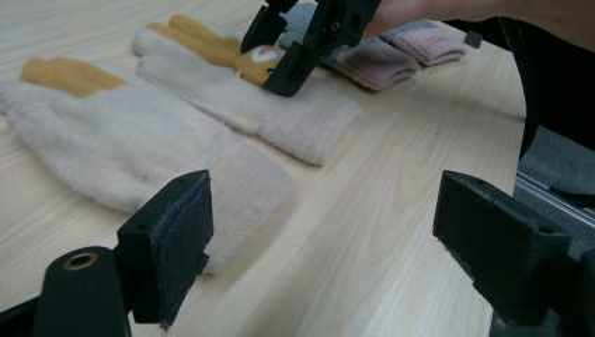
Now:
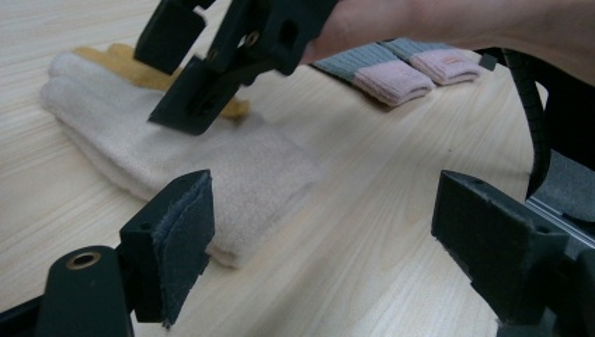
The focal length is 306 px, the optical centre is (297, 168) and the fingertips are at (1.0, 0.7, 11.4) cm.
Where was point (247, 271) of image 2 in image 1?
[228, 277]
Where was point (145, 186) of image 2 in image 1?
[110, 193]
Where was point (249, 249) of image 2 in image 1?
[230, 252]
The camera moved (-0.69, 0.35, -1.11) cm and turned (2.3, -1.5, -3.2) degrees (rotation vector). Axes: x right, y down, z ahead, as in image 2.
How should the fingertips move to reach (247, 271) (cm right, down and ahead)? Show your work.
In image 1: (228, 277)
Lens distortion: small
With the camera's turn undone = (228, 277) rotated by (-2.3, 1.5, 3.2) degrees = (229, 286)
Shift in x = 229 - 247 = -18 px
Pixels from centre = 229 - 297 = -68 px
Depth = (focal length * move right - pixels from centre * move ahead) / shift = (306 * (-0.69) - (-68) * (-1.11)) / (-18) = (-211.14 - 75.48) / (-18) = -286.62 / (-18) = 15.9 cm
Right of the camera = (x - centre x) * depth / focal length = (247 - 297) * 15.9 / 306 = -2.6 cm
Down from the camera = (y - centre y) * depth / focal length = (271 - 168) * 15.9 / 306 = 5.4 cm
Offset = (right, down, depth) - fingertips = (-2.6, 5.4, 15.9) - (1.0, 0.7, 11.4) = (-3.6, 4.7, 4.5) cm
Is that point where the fingertips would close? no
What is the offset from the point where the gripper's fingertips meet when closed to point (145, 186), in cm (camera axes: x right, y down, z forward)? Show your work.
In image 1: (110, 193)
Lens distortion: small
With the camera's turn undone = (110, 193) rotated by (-2.3, 1.5, 3.2) degrees = (119, 195)
Shift in x = 119 - 145 = -26 px
Pixels from centre = 119 - 297 = -178 px
Depth = (focal length * move right - pixels from centre * move ahead) / shift = (306 * (-0.69) - (-178) * (-1.11)) / (-26) = (-211.14 - 197.58) / (-26) = -408.72 / (-26) = 15.7 cm
Right of the camera = (x - centre x) * depth / focal length = (145 - 297) * 15.7 / 306 = -7.8 cm
Down from the camera = (y - centre y) * depth / focal length = (186 - 168) * 15.7 / 306 = 0.9 cm
Offset = (right, down, depth) - fingertips = (-7.8, 0.9, 15.7) - (1.0, 0.7, 11.4) = (-8.8, 0.2, 4.3) cm
Is that point where the fingertips would close? no
